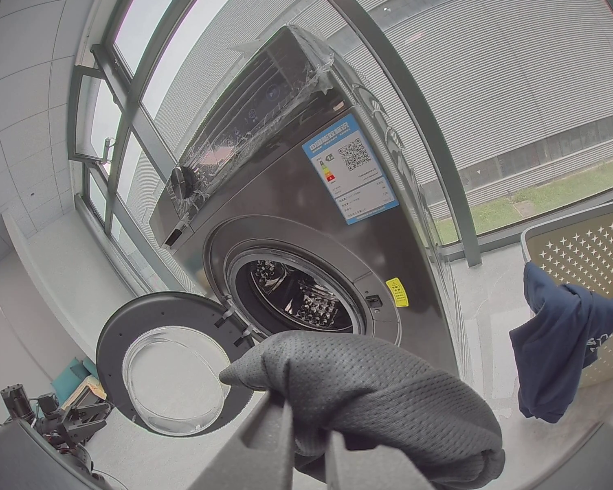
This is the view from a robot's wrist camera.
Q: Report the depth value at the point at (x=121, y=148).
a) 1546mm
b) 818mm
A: a
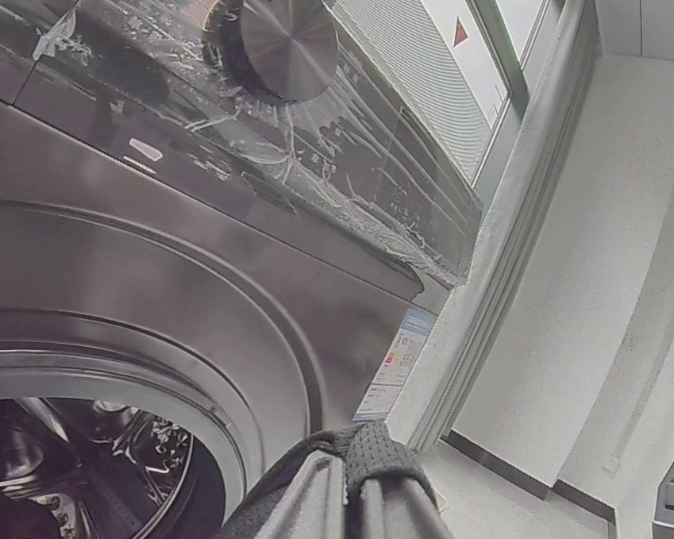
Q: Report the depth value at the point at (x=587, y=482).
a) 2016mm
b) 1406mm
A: a
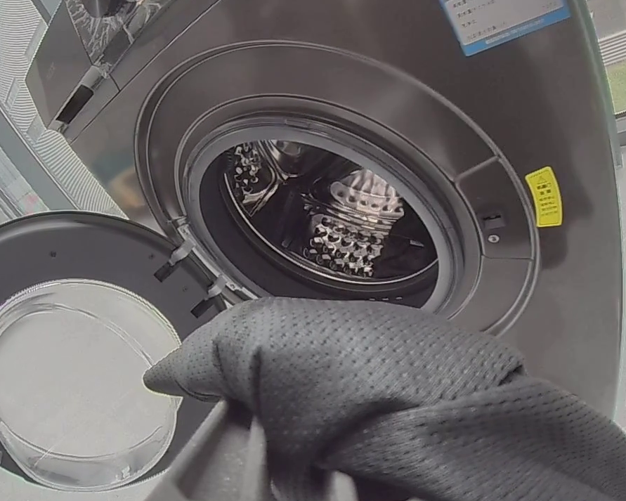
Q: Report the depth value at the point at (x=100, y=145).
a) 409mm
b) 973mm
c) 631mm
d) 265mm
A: a
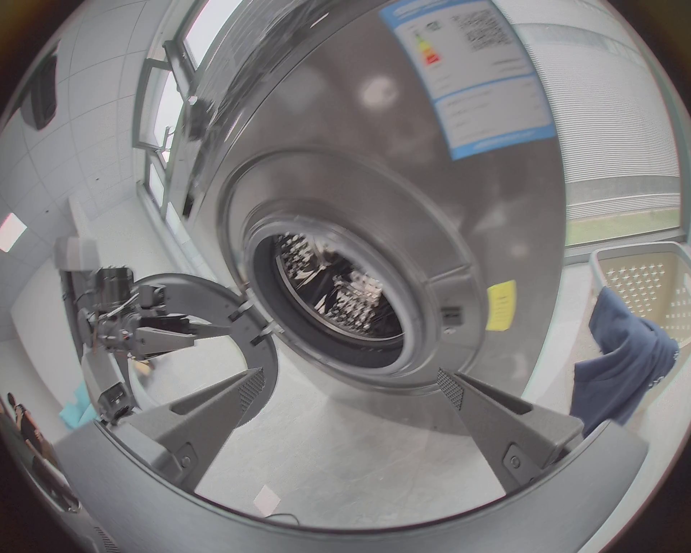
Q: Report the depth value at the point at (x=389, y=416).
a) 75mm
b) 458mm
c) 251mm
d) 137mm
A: b
